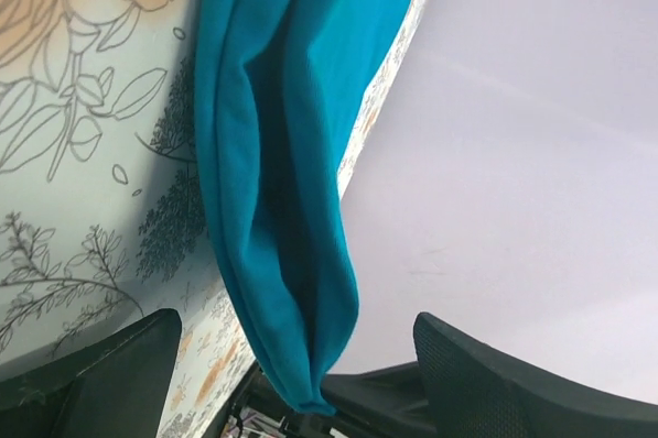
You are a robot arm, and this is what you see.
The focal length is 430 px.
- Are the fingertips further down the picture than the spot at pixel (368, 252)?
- Yes.
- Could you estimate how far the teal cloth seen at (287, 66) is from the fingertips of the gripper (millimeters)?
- About 80 mm.
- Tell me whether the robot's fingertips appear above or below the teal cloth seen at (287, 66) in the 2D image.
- Below.
